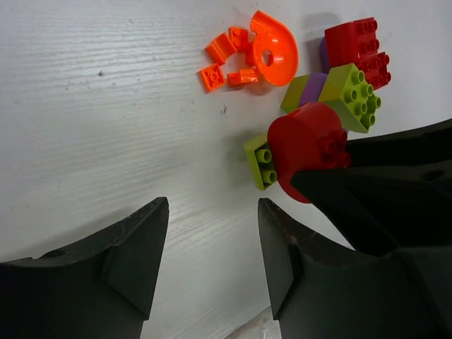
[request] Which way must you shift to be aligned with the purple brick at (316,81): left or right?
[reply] right
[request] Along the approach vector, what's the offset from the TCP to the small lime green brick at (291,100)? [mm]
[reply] ~114 mm
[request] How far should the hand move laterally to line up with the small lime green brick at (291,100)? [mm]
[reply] 61 mm right
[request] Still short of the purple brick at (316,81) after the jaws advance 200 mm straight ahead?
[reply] no
